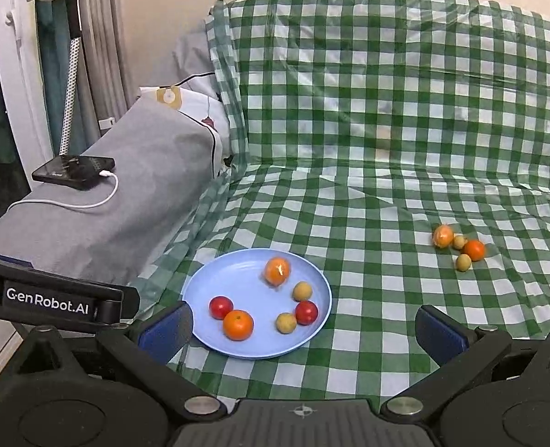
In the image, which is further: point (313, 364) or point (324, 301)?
point (324, 301)

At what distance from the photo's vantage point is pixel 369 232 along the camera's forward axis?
58.8 centimetres

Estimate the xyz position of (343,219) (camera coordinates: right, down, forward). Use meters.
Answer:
(0.125, -0.007, 0.624)

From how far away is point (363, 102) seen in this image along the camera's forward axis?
2.389 feet

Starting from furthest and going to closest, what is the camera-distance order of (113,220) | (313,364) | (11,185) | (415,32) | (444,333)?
(11,185)
(415,32)
(113,220)
(313,364)
(444,333)

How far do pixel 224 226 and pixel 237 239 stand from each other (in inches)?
2.28

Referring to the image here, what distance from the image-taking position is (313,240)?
58.1 cm

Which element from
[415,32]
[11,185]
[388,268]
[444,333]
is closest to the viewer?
[444,333]

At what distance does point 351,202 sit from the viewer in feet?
2.175

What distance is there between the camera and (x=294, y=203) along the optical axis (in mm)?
662

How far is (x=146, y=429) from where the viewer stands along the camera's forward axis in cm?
4.8

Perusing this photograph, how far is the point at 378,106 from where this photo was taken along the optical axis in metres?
0.724

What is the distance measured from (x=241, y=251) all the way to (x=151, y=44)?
0.870 m

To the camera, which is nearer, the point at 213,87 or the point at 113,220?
the point at 113,220

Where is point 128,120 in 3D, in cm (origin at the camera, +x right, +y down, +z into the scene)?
(-29.2, -20.1, 61.7)

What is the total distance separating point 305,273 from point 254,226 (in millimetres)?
144

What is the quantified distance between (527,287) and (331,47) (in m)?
0.635

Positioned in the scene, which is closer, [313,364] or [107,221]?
[313,364]

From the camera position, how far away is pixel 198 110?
2.470 feet

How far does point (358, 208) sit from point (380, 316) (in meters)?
0.262

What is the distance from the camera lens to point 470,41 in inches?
23.89

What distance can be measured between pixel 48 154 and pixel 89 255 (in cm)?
83.7

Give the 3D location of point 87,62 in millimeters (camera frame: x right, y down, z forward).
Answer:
(-553, -458, 809)
